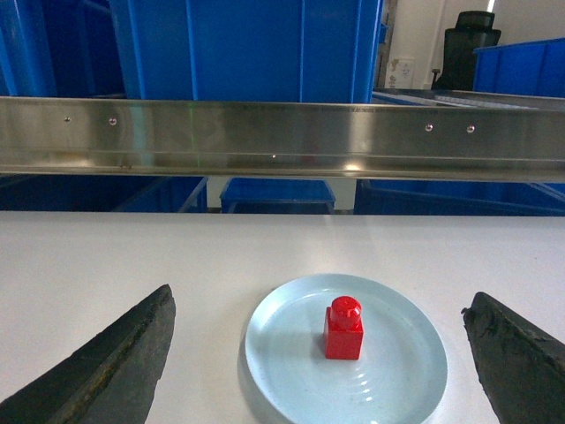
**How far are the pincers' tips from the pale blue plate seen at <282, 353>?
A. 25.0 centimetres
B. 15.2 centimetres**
A

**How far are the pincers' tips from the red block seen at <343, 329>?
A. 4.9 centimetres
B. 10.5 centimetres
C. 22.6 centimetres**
C

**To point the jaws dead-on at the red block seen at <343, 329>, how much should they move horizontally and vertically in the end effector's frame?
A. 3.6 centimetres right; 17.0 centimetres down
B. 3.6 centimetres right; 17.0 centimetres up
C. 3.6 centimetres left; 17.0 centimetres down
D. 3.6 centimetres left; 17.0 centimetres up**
A

